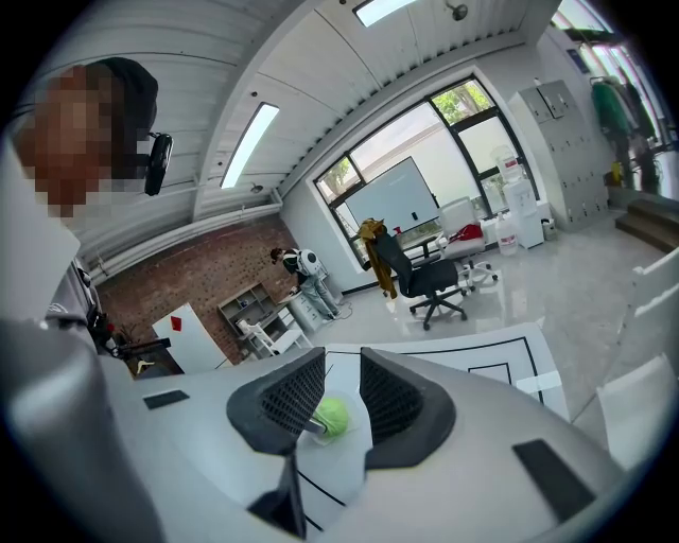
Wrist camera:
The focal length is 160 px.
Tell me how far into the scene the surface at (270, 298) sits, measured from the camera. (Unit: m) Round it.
2.81 m

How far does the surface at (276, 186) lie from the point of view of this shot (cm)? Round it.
301 cm

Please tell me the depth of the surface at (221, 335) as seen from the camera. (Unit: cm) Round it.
208 cm

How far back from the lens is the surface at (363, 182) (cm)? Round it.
263 cm

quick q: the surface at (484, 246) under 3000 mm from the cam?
yep

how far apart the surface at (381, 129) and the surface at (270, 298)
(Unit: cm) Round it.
351 cm

